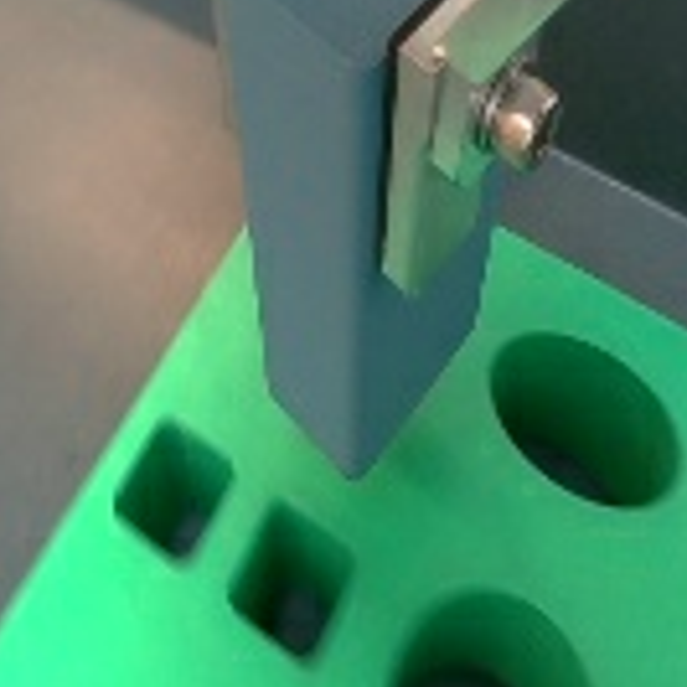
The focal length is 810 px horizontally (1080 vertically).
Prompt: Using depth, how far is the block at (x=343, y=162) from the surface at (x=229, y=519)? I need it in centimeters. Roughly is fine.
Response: My estimate is 11 centimeters.

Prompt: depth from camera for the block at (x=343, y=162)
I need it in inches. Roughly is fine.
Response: It's 5 inches away.

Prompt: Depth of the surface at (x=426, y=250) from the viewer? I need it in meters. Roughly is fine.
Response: Around 0.14 meters.

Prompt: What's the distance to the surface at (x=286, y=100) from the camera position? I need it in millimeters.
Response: Depth: 128 millimeters.

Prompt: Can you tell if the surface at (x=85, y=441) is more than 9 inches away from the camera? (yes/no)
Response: Yes.

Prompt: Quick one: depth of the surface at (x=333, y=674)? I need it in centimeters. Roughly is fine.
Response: Estimated at 20 centimeters.

